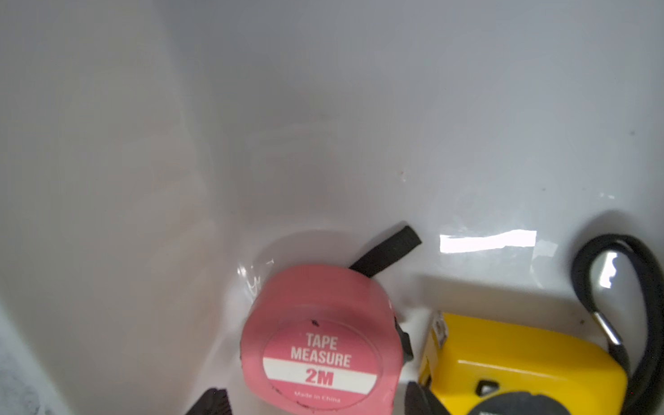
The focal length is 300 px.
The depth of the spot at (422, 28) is 8.5 centimetres.
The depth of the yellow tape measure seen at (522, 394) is 9.1 centimetres.
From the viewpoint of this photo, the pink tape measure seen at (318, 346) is 10.0 centimetres away.
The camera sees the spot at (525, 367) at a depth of 9.0 centimetres.
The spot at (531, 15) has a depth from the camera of 8.2 centimetres.
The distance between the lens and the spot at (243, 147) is 10.1 centimetres.
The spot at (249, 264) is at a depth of 11.7 centimetres.
